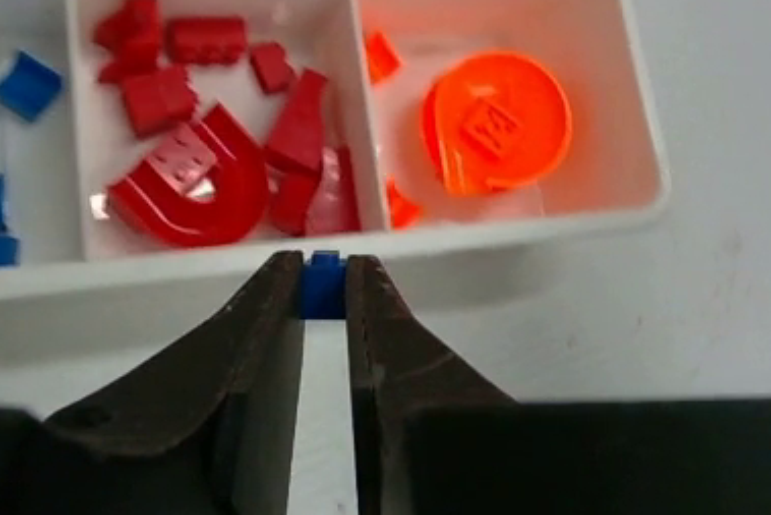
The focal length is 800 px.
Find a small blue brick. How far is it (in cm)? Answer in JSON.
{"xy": [322, 277], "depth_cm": 14.0}
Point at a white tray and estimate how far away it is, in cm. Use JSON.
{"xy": [525, 231], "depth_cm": 23.1}
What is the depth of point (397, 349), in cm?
9.6
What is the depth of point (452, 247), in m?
0.223
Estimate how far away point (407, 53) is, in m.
0.299
